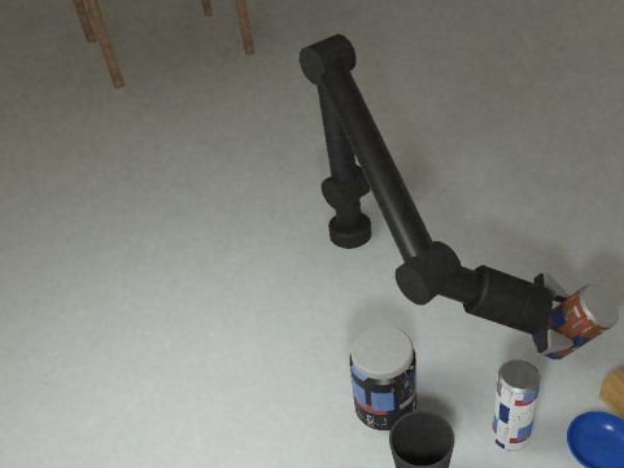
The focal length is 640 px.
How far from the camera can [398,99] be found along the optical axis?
1.645 meters

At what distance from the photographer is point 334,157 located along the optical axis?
1.102 metres

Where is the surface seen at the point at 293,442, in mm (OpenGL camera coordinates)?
(-23, -289, -898)

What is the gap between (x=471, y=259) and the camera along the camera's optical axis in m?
1.140

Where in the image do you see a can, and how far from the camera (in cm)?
(581, 318), 82.3 cm

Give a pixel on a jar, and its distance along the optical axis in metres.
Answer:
(383, 376), 0.816 metres

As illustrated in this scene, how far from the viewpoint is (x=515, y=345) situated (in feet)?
3.200

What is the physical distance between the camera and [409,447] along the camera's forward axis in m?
0.814

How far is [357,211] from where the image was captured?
117.5 centimetres

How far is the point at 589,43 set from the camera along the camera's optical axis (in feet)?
5.913

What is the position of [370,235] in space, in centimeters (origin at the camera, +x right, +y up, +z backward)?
(11.2, -0.2, -121.2)

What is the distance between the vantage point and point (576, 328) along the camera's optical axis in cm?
83.6

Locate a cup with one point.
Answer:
(422, 449)
